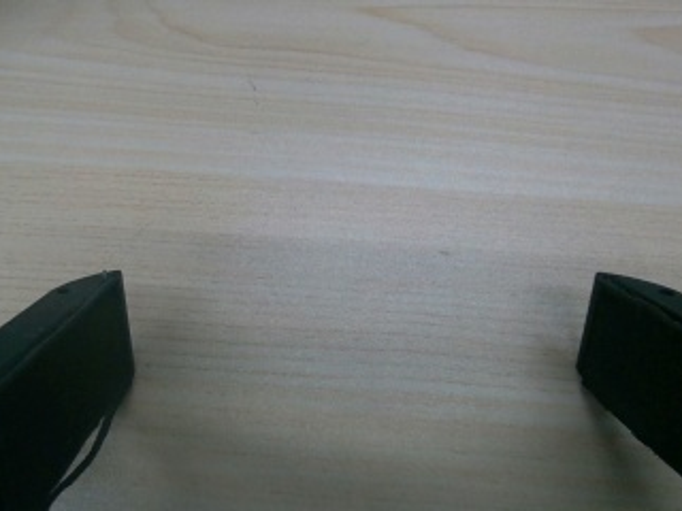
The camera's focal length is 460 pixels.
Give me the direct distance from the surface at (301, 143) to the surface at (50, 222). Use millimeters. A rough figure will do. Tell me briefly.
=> Looks like 85 millimetres.
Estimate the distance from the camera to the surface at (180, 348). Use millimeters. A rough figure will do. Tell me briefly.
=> Approximately 124 millimetres.
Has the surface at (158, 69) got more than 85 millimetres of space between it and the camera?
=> yes
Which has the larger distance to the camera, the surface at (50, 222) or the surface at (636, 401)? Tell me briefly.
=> The surface at (50, 222).
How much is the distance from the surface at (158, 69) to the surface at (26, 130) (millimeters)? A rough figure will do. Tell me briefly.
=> roughly 52 millimetres
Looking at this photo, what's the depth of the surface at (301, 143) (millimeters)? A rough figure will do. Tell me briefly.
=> Its depth is about 160 millimetres.
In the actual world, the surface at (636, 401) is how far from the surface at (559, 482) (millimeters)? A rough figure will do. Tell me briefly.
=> Approximately 43 millimetres.
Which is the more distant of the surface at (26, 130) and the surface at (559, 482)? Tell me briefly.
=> The surface at (26, 130) is more distant.
